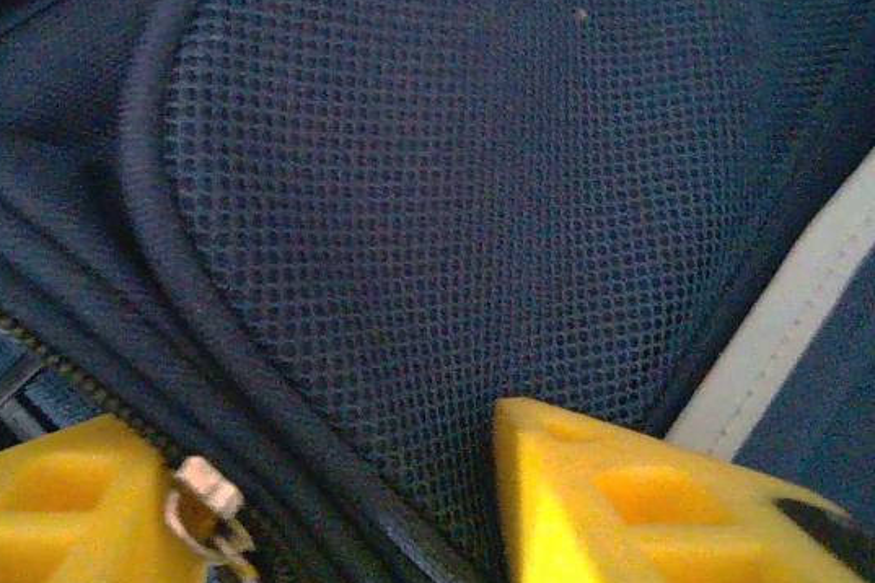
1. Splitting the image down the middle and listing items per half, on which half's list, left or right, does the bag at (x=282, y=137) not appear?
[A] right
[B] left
[A] right
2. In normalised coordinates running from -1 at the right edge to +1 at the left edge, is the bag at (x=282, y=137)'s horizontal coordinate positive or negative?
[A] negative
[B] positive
[B] positive
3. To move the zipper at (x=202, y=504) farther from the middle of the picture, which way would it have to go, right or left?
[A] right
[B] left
[B] left
